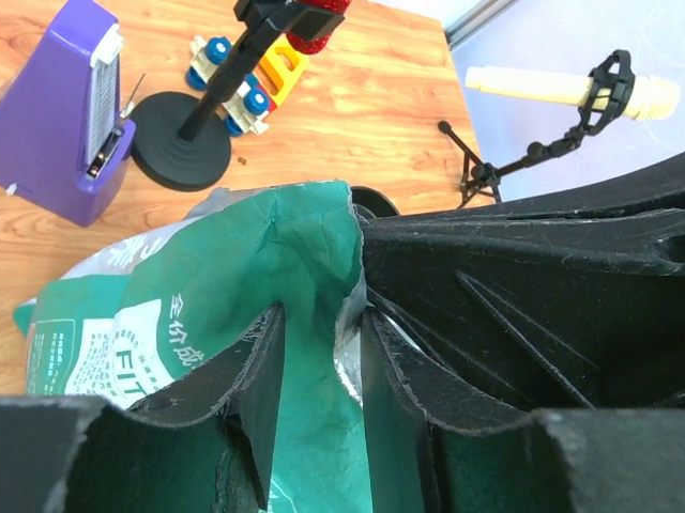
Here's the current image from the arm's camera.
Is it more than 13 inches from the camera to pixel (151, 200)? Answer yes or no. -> yes
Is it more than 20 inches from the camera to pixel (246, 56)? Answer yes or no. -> no
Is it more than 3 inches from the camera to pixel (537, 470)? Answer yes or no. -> no
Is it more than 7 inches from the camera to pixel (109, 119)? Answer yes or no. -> yes
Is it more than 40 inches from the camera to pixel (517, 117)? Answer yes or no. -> no
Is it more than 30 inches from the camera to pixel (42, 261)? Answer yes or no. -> no
